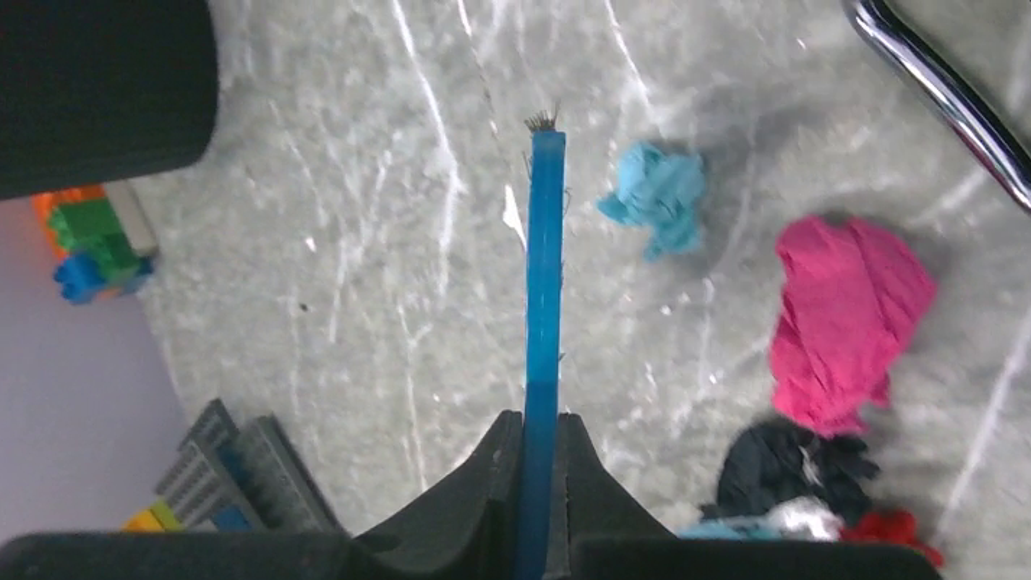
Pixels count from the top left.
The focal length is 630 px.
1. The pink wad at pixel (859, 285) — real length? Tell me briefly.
I'd say 7.1 centimetres.
